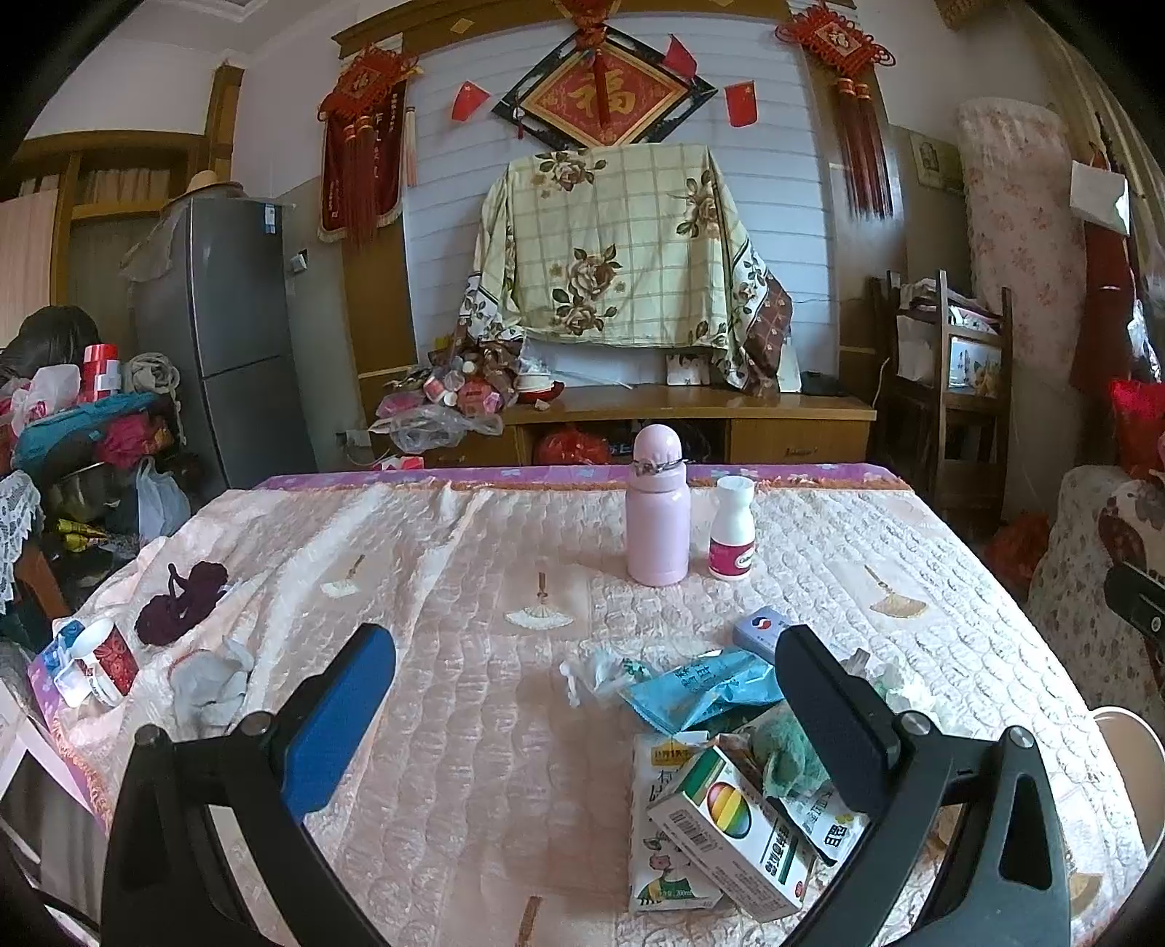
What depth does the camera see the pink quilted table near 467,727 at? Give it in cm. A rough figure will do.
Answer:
Around 32 cm
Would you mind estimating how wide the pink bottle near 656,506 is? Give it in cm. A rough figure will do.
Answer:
Around 7 cm
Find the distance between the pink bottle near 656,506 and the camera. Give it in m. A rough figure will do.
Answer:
Around 0.44 m
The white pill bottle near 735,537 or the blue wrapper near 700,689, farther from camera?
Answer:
The white pill bottle
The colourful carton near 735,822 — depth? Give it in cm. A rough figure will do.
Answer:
Around 17 cm
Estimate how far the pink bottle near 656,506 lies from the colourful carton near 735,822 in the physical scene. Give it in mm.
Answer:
Around 310 mm
